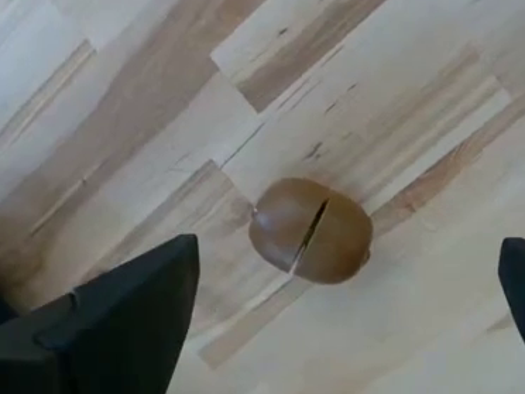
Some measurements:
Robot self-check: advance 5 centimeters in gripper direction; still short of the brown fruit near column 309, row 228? yes
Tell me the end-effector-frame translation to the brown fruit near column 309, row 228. 0.8 centimeters to the left, 4.8 centimeters down, 11.7 centimeters forward
